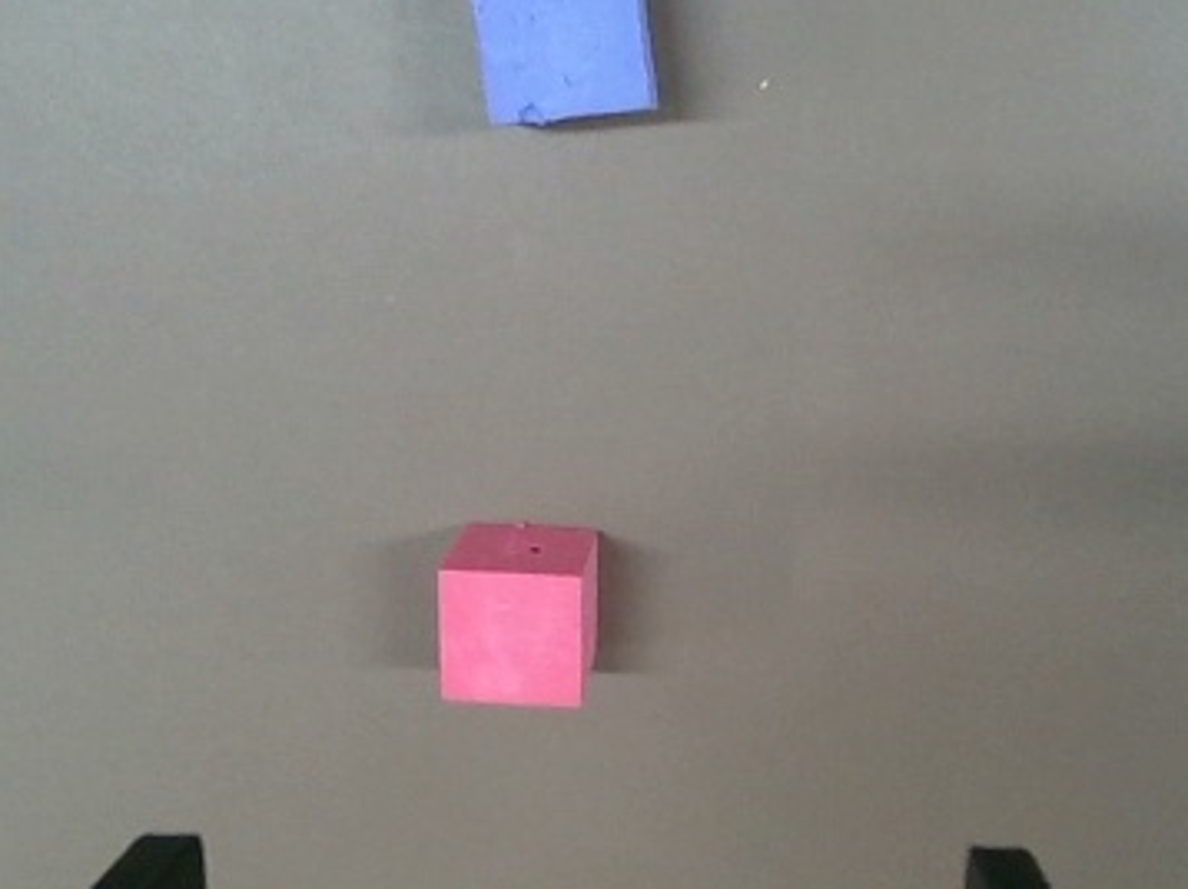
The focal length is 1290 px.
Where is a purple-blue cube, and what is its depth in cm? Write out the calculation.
Location: (562, 38)
Opposite edges: (479, 49), (647, 27)
Size in pixels = √((647 - 479)² + (49 - 27)²) = 169 px
Real size ≈ 6.3 cm
Depth = focal length × real size / size in pixels = 1290 × 6.3 / 169 = 48.1 cm
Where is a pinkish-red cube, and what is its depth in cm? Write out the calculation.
Location: (519, 618)
Opposite edges: (516, 704), (521, 525)
Size in pixels = √((521 - 516)² + (704 - 525)²) = 179 px
Real size ≈ 7.8 cm
Depth = focal length × real size / size in pixels = 1290 × 7.8 / 179 = 56.2 cm
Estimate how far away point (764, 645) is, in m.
0.591
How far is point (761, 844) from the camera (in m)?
0.616
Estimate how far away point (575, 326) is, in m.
0.558
